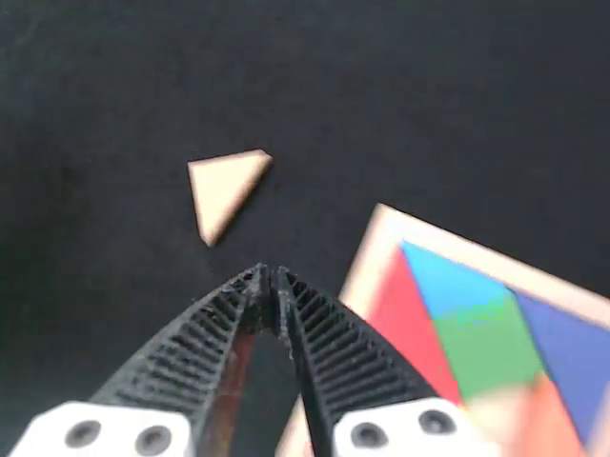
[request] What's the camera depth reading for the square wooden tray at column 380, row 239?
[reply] 19.1 centimeters
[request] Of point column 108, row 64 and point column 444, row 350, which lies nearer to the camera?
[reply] Point column 444, row 350
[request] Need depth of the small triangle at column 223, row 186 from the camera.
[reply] 20.1 centimeters
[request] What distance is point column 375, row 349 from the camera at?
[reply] 9.5 centimeters
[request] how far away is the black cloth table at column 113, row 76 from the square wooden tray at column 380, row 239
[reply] 14.9 centimeters
